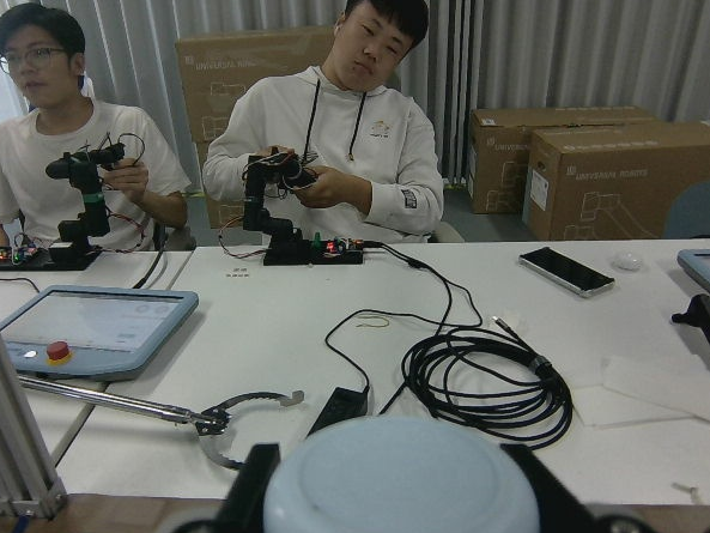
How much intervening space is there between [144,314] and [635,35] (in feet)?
10.320

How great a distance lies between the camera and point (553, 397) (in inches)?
29.11

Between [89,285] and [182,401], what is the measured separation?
420 millimetres

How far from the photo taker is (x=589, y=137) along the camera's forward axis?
2.655 meters

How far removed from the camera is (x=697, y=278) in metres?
0.967

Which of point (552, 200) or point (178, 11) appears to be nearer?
point (552, 200)

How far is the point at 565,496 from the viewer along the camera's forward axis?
122 millimetres

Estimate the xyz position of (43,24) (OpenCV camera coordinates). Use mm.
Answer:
(-700, -545, 1239)

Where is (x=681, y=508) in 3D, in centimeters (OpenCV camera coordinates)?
(29.8, 22.1, 50.8)

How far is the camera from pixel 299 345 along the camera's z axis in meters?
0.869

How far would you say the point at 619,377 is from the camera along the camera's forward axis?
2.545ft

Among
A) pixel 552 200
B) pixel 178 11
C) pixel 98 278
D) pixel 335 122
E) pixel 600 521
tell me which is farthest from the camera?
pixel 178 11

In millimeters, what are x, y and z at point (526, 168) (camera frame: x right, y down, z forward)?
(892, -512, 2920)

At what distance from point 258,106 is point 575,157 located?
5.240 ft

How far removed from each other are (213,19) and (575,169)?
205.9 cm

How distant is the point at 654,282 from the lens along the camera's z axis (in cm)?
99.7

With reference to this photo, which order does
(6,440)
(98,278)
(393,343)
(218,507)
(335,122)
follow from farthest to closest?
(335,122) > (98,278) > (393,343) > (218,507) > (6,440)

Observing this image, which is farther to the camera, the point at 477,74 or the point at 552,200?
the point at 477,74

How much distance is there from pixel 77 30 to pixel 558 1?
2.558 m

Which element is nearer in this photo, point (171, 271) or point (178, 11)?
point (171, 271)

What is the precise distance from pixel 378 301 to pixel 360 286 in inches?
2.27

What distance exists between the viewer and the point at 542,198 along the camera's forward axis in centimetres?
268.1

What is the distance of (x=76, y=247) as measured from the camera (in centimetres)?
111.9
